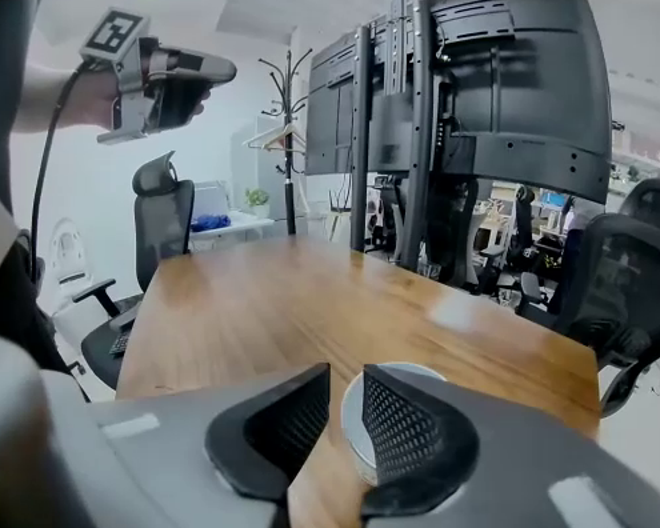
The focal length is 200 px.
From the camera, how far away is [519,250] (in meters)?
1.454

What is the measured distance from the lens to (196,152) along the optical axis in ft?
4.934

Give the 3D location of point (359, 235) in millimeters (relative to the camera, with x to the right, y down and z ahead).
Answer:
(96, -95, 654)

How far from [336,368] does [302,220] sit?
1750 mm

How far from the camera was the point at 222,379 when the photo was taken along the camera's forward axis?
0.678 ft

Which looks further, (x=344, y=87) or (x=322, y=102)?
(x=322, y=102)

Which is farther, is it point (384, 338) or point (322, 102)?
point (322, 102)

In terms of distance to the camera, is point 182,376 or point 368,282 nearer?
point 182,376

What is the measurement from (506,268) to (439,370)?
231.0 centimetres

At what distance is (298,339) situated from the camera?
27.5 centimetres

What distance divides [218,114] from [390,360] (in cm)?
222.9

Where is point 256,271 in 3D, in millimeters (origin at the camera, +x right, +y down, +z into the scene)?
(-190, 18, 510)

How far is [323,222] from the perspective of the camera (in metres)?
2.324

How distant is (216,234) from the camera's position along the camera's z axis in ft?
3.225

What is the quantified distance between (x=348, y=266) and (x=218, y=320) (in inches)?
13.24

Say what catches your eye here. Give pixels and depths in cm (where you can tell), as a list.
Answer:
- coat rack [287,152]: 101.0 cm
- cup [352,431]
- large screen stand [486,84]

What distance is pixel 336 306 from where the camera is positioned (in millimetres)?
354

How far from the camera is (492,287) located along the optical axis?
1628 mm
